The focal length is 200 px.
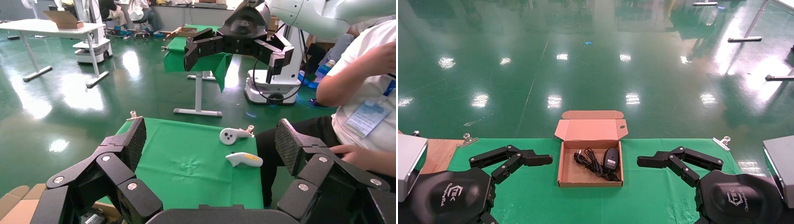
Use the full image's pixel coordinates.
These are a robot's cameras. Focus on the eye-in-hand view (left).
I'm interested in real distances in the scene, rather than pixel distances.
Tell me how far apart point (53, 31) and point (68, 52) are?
166.3 cm

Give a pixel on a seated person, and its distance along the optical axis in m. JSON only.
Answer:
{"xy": [364, 111], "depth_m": 0.601}

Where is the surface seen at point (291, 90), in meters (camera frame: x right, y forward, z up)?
(1.095, 2.383, 0.273)

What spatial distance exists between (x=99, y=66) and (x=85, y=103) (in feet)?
3.941

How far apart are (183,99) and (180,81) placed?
51.3cm

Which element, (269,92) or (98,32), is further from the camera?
(98,32)

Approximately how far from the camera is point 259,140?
849mm

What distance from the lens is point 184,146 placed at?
789 millimetres

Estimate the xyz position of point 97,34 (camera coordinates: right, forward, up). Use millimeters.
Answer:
(-1704, 3384, 1354)

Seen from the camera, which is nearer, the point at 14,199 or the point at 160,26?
the point at 14,199

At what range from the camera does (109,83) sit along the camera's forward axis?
2.876 meters

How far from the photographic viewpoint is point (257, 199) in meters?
0.619

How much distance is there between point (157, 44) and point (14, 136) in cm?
324.1

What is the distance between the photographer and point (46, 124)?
6.746ft

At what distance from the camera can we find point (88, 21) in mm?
3203

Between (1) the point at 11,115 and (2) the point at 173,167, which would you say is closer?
(2) the point at 173,167

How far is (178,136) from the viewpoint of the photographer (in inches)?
32.89

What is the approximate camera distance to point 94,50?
3352mm
